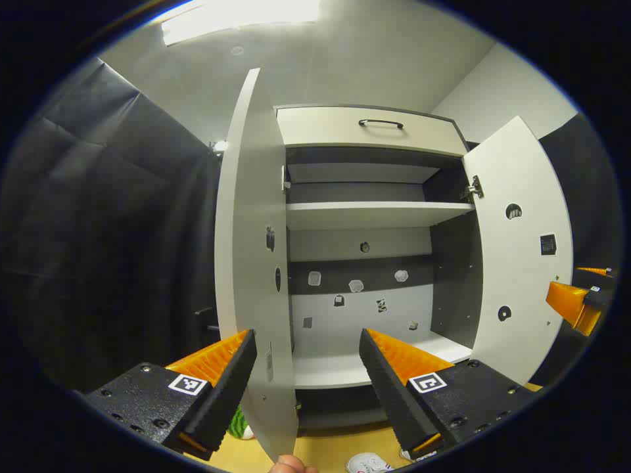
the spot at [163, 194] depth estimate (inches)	26
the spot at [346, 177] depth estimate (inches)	23
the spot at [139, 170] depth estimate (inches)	20
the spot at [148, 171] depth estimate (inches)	22
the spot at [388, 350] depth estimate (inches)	4
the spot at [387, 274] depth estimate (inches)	23
